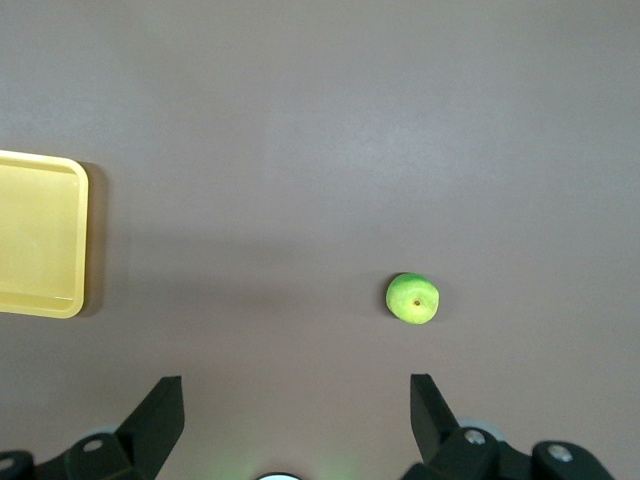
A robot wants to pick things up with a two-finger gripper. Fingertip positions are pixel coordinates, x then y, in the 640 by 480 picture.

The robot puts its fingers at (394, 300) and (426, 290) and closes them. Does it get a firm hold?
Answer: No

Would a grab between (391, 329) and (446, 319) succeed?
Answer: No

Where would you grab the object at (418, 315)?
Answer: [[388, 313], [433, 279]]

